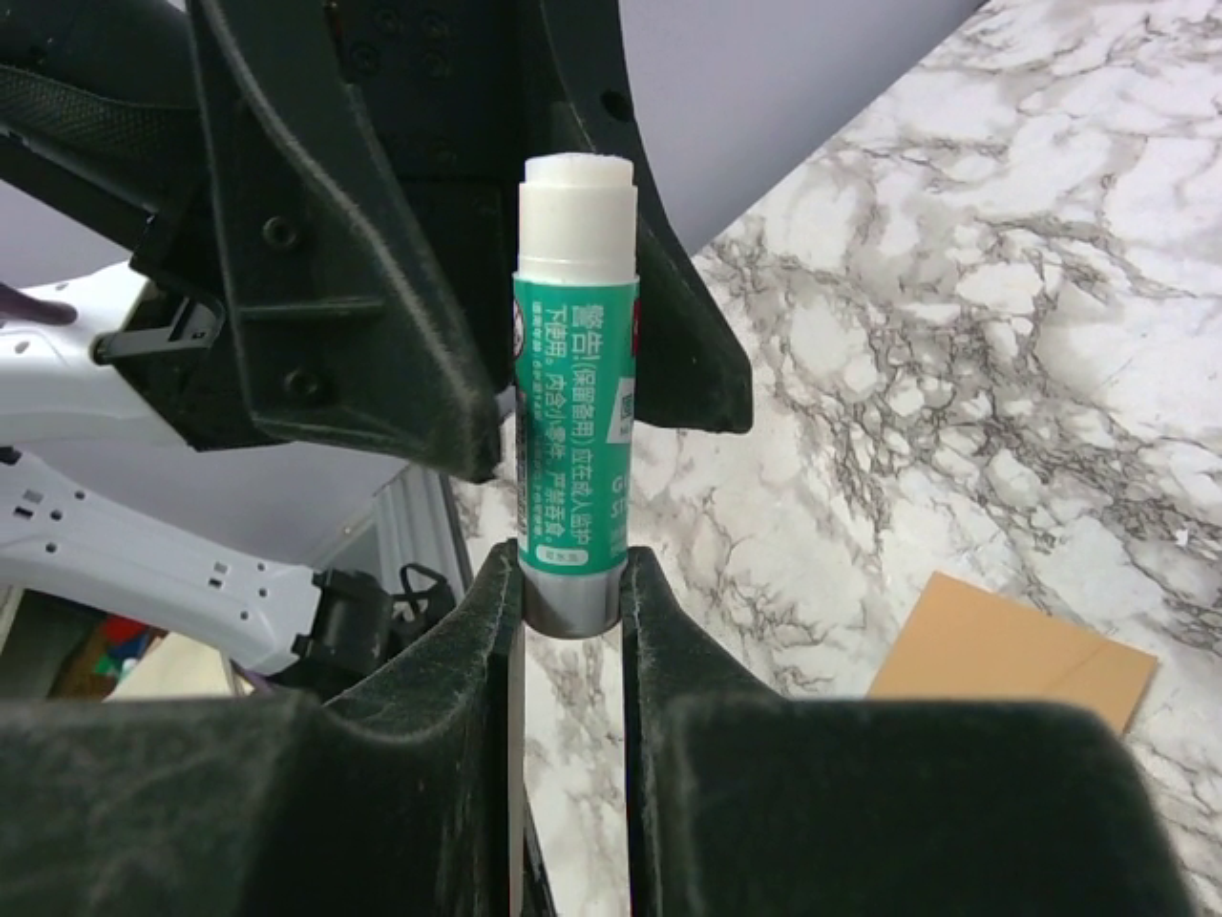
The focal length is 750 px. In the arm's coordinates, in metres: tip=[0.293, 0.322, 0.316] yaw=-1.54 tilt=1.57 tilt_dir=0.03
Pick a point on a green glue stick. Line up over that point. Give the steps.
Green glue stick: at (575, 281)
Going straight down, the gripper lands at: (587, 562)
Offset right in the picture ≈ 0.034 m
Offset up in the picture ≈ 0.007 m
Picture right, in the arm's axes = (cos(yaw), sin(yaw)) = (cos(-1.54), sin(-1.54)) = (0.031, -1.000)
Picture up, in the arm's axes = (-sin(yaw), cos(yaw)) = (1.000, 0.031)
Move = offset right × picture right + offset up × picture up = 0.034 × (0.031, -1.000) + 0.007 × (1.000, 0.031) = (0.008, -0.034) m
Goal = tip + move = (0.293, 0.322) + (0.008, -0.034) = (0.301, 0.288) m
Length of the move = √(0.008² + (-0.034)²) = 0.035 m
Lined up to begin with (within 0.02 m)? 0.035 ≥ 0.02, so no
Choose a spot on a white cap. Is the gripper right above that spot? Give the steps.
White cap: at (575, 195)
Going straight down, the gripper lands at: (587, 562)
Offset right in the picture ≈ 0.039 m
Offset up in the picture ≈ 0.014 m
Picture right, in the arm's axes = (cos(yaw), sin(yaw)) = (cos(-1.54), sin(-1.54)) = (0.031, -1.000)
Picture up, in the arm's axes = (-sin(yaw), cos(yaw)) = (1.000, 0.031)
Move = offset right × picture right + offset up × picture up = 0.039 × (0.031, -1.000) + 0.014 × (1.000, 0.031) = (0.015, -0.039) m
Goal = tip + move = (0.293, 0.322) + (0.015, -0.039) = (0.308, 0.283) m
Length of the move = √(0.015² + (-0.039)²) = 0.042 m
Lined up (within 0.02 m)? 0.042 ≥ 0.02, so no
